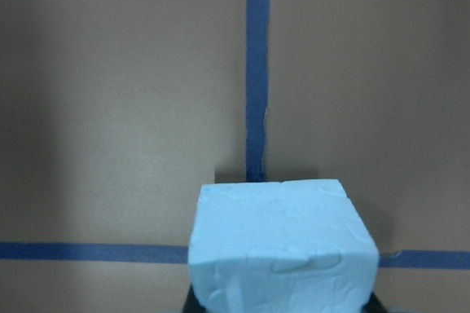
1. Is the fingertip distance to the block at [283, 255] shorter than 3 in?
Yep
